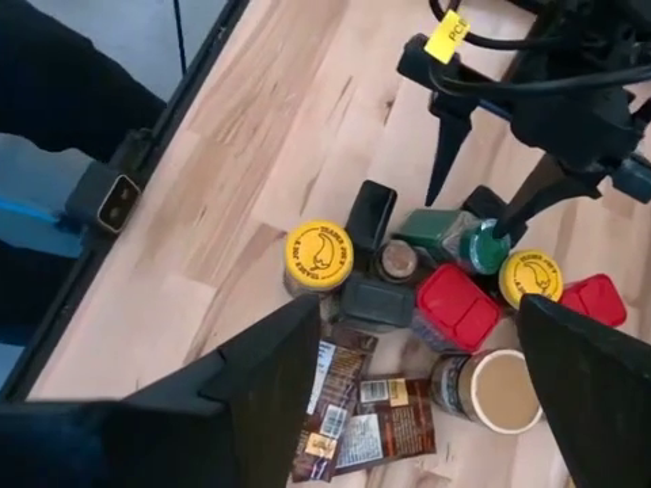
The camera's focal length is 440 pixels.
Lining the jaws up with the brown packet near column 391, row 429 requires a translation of 0.3 centimetres left and 22.5 centimetres down.
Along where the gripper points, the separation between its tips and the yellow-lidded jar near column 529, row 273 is 21.4 centimetres.
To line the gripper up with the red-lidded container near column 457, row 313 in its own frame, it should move 4.9 centimetres right and 12.0 centimetres down.
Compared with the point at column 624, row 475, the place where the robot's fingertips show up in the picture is higher.
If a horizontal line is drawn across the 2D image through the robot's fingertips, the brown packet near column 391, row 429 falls below it.
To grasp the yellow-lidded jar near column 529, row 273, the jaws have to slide right.
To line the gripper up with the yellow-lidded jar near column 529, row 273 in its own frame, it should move 10.3 centimetres right and 8.6 centimetres down.
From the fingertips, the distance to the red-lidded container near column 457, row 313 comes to 24.7 centimetres.
